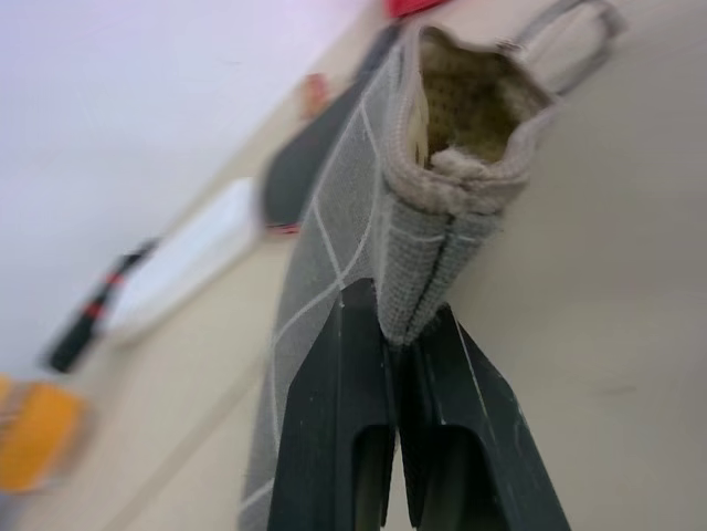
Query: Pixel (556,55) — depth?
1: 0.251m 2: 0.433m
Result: 1
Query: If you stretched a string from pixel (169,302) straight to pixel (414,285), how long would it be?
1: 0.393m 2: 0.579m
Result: 1
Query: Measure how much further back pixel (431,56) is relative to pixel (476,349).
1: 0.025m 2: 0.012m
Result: 1
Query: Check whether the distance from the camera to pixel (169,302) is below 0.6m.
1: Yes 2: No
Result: 1
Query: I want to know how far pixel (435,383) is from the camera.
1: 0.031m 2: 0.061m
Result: 2
